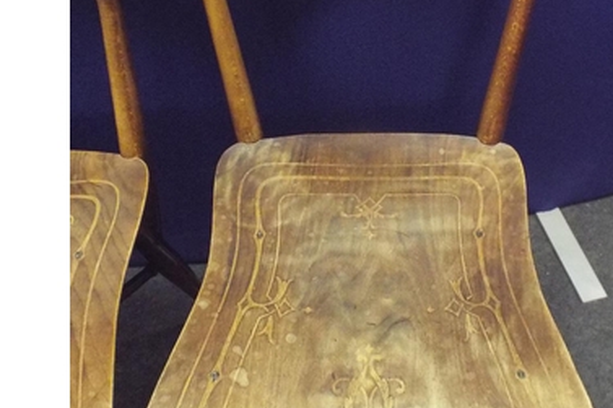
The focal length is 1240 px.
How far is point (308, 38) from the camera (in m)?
1.333
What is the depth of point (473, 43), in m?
1.371
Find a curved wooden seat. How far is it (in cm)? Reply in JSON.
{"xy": [369, 353], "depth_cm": 103.1}
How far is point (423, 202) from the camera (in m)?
1.146
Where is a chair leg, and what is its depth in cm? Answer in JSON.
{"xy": [166, 260], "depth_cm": 129.7}
